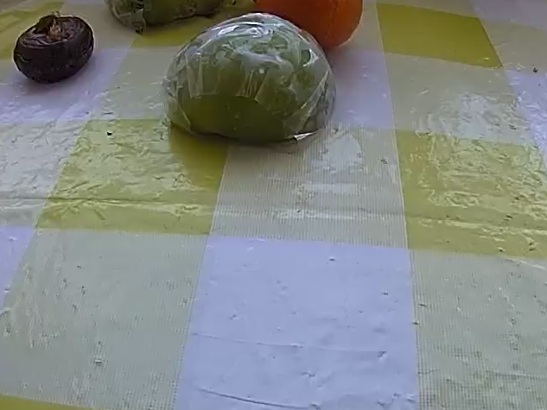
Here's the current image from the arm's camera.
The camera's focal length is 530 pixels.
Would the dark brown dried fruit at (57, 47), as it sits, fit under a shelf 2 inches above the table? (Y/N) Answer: Y.
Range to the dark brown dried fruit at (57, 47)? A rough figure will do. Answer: 8 inches.
